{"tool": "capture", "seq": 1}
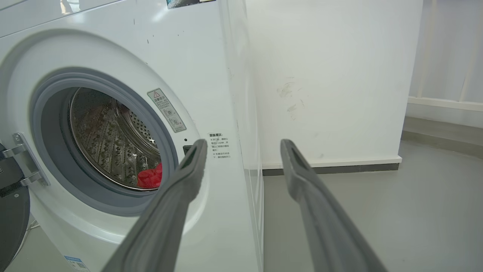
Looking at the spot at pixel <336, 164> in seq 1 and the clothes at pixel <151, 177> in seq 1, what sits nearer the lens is the clothes at pixel <151, 177> in seq 1.
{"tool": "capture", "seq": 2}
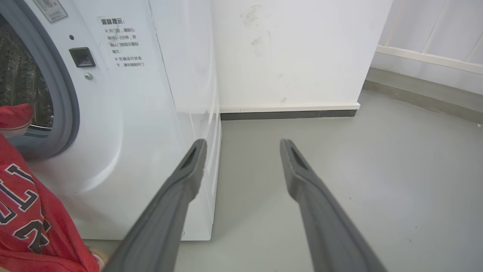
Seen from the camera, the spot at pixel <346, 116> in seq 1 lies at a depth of 86.7 cm.
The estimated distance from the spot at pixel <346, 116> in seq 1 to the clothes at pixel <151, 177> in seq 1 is 86.0 cm.
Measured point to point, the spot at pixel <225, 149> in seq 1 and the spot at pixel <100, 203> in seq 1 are 37.6 cm apart.
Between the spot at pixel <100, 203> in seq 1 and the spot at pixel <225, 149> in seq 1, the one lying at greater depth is the spot at pixel <100, 203> in seq 1.
